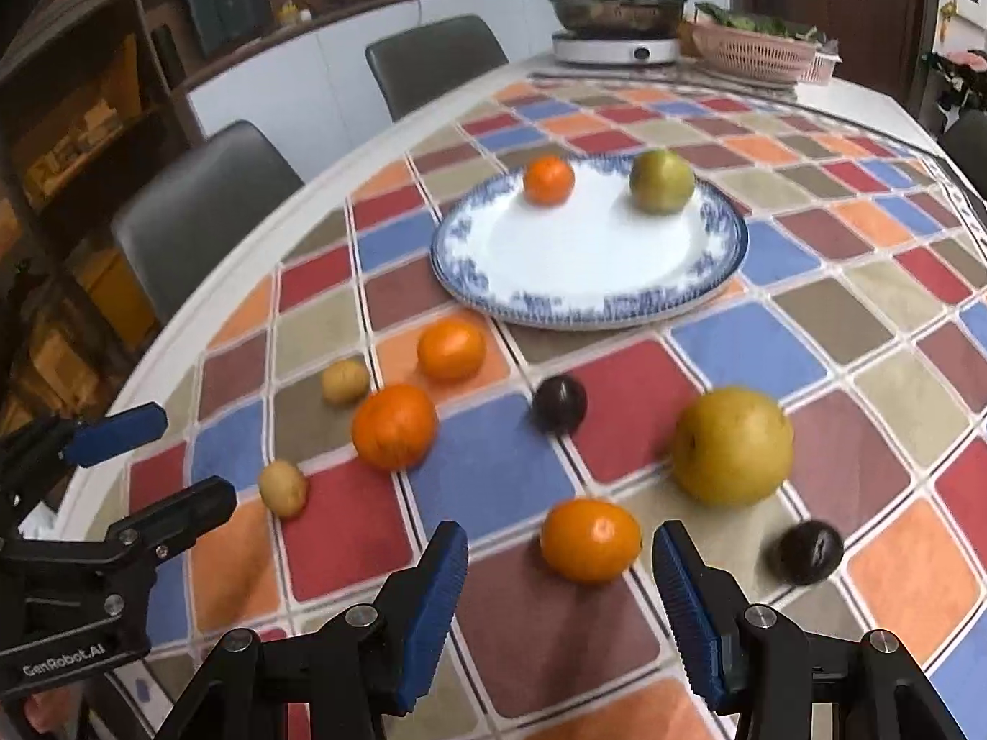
### If the photo is rotated 90 degrees clockwise, which ends up farther left: the green fruit at (662, 180) or the orange at (590, 541)?
The orange

### If you index the photo as a matrix with rows counted from the top, does the orange at (590, 541) sit in an earlier row than the green fruit at (662, 180)?
No

